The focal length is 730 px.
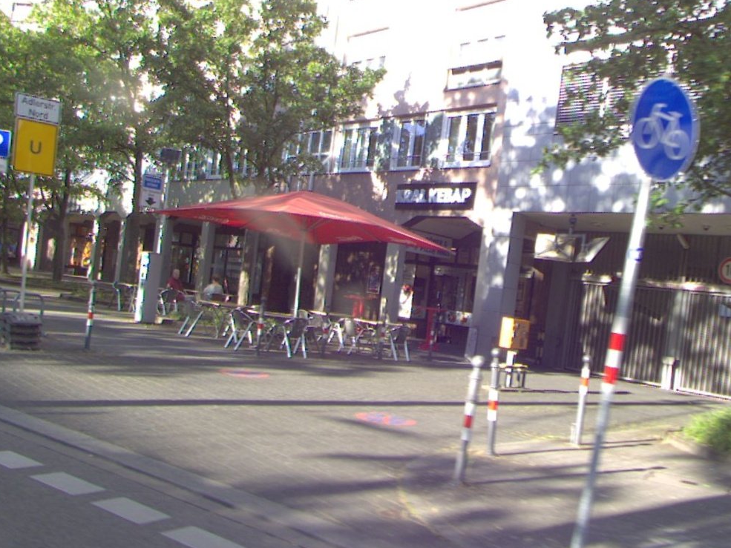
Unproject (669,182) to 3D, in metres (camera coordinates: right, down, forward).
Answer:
(1.84, -0.54, 4.30)

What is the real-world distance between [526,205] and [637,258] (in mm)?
6554

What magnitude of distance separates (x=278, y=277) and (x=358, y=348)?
41.9ft

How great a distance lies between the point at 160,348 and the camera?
1307cm

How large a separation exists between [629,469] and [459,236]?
50.3ft

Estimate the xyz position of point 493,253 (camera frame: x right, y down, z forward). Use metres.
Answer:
(3.20, -0.50, 18.00)

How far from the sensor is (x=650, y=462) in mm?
7758

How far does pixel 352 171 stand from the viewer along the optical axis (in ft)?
76.3

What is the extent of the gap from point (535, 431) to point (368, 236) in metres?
9.60

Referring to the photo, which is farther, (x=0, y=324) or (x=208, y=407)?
(x=0, y=324)

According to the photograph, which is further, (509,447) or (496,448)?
(509,447)

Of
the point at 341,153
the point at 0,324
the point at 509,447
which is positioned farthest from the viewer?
the point at 341,153

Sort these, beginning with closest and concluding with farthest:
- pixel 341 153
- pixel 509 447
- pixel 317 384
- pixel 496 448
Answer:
pixel 496 448, pixel 509 447, pixel 317 384, pixel 341 153

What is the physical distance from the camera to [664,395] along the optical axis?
15245 mm

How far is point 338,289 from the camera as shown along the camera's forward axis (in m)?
26.8

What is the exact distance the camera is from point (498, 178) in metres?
18.4

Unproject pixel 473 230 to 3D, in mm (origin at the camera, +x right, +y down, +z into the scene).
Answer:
(3292, -1246, 22010)

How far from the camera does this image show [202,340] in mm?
15423

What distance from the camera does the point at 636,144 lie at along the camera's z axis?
414cm

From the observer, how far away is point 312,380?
37.8ft

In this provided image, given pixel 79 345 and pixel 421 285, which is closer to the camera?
pixel 79 345

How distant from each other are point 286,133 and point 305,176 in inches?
238

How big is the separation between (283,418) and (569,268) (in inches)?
518
